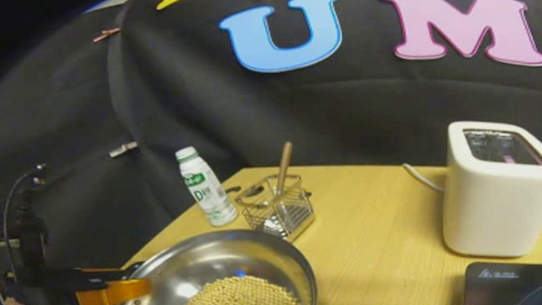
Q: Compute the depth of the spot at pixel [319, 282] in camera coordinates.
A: 281mm.
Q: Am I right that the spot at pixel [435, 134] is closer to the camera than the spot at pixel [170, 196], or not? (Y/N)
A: Y.
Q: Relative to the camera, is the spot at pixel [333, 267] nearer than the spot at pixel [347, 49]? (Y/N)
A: Y.
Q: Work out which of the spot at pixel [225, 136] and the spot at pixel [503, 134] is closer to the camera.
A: The spot at pixel [503, 134].
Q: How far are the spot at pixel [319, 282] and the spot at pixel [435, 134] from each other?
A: 513mm.
